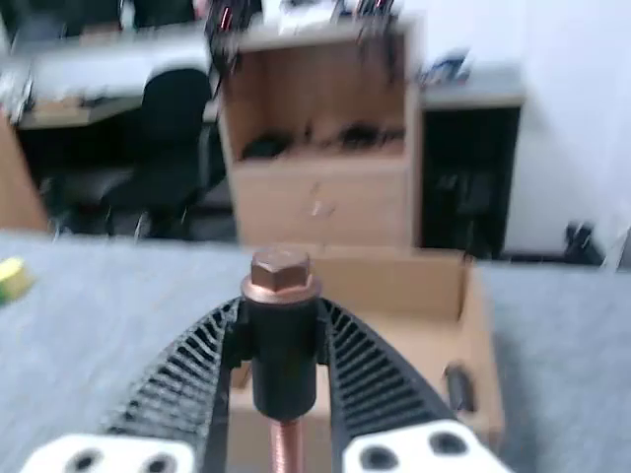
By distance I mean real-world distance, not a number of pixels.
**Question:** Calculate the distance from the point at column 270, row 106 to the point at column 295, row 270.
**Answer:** Around 54.7 in

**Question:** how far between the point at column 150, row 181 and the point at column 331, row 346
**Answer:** Around 67.1 in

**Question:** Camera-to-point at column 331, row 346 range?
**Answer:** Around 4.2 in

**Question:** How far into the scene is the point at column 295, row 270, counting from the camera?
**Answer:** Around 4.7 in

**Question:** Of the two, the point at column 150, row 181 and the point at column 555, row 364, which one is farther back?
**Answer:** The point at column 150, row 181

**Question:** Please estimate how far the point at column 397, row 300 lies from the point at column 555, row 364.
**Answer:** Around 5.3 in

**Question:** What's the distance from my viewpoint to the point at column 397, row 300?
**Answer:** Around 16.5 in

